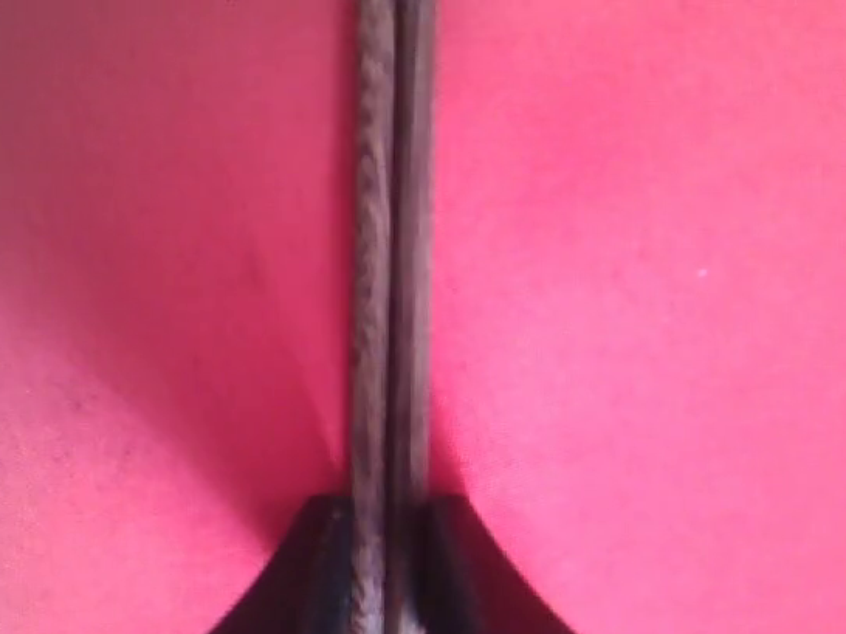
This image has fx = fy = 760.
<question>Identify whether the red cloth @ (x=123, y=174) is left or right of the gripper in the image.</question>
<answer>left</answer>
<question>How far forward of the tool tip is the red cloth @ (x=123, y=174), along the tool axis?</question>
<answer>1.4 cm</answer>
